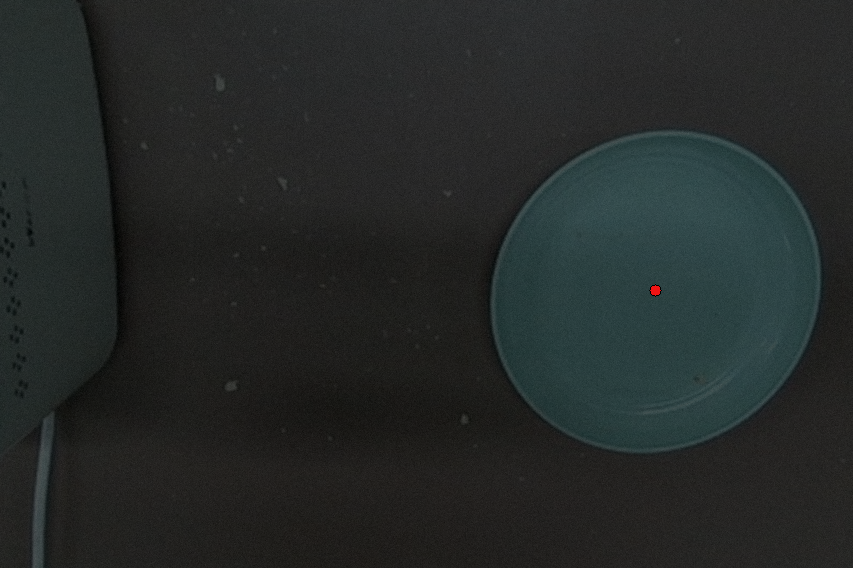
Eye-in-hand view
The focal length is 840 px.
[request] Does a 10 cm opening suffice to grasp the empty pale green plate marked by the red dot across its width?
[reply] no
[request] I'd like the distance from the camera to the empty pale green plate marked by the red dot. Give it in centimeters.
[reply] 52.0 cm
